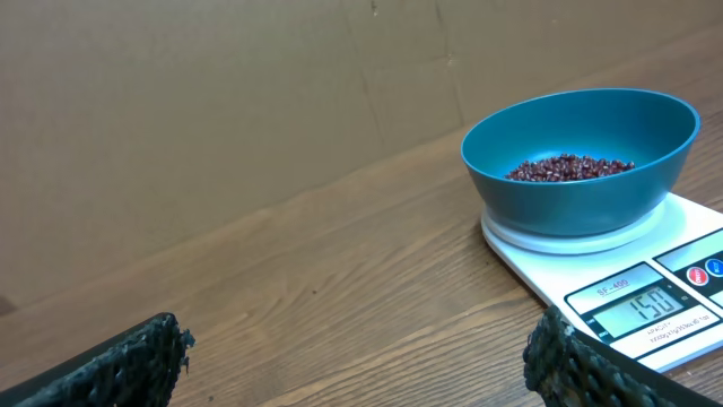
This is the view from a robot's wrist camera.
Question: To get my fingers lined up with the display at [649, 305], which way and how far do I move sideways?
[A] 19.0 centimetres to the left [B] 19.0 centimetres to the right
Answer: B

Question: fingertips to the bowl at [628, 124], forward component along the approach axis only?
[A] 6.8 centimetres [B] 25.1 centimetres [C] 3.5 centimetres [D] 13.0 centimetres
Answer: B

Question: Tell me the sideways distance I'd have to cover to line up with the bowl at [628, 124].
[A] 23.5 centimetres to the left [B] 23.5 centimetres to the right
Answer: B

Question: Please say distance from gripper finger tip until the TARE button at [696, 275].
[A] 27.3 centimetres [B] 49.9 centimetres
Answer: A

Question: How distant is the scale at [630, 278] from the gripper fingertips?
[A] 25.1 centimetres [B] 11.7 centimetres [C] 5.4 centimetres
Answer: A

